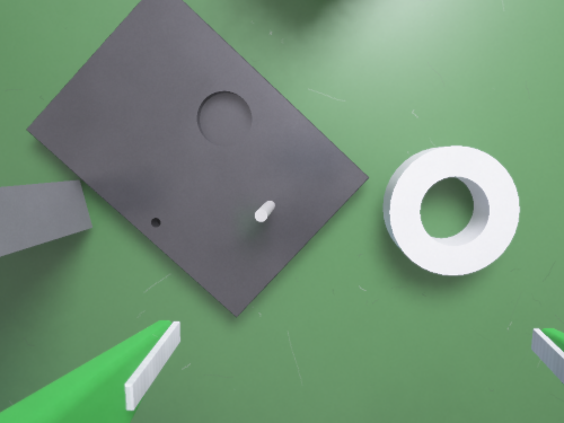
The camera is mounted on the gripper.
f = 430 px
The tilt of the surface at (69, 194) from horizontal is 90 degrees.
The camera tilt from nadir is 8 degrees.
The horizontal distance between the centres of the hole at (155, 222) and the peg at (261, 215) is 0.054 meters.
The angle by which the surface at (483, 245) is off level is 0 degrees.
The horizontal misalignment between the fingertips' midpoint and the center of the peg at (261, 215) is 0.045 meters.
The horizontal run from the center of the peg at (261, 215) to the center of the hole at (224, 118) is 0.045 meters.
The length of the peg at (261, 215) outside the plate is 0.035 meters.
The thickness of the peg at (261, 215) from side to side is 0.005 meters.
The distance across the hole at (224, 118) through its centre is 0.025 meters.
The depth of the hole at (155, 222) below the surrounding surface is 0.008 meters.
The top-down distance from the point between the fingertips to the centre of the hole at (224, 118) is 0.089 meters.
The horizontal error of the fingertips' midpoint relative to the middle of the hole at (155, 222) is 0.089 meters.
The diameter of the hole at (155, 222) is 0.005 meters.
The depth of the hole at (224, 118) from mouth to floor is 0.005 meters.
